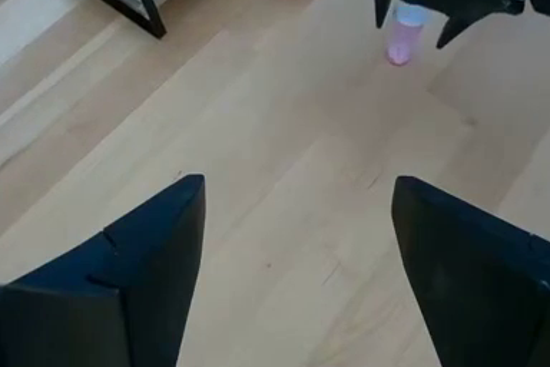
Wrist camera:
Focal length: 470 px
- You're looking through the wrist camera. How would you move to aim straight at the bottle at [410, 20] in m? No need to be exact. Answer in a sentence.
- The planar move that aligns the end effector with the bottle at [410, 20] is 0.11 metres to the right and 0.01 metres up.
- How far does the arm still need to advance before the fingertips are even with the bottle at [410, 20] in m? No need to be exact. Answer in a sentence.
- The along-axis distance from the fingertips to the bottle at [410, 20] works out to 0.27 metres.
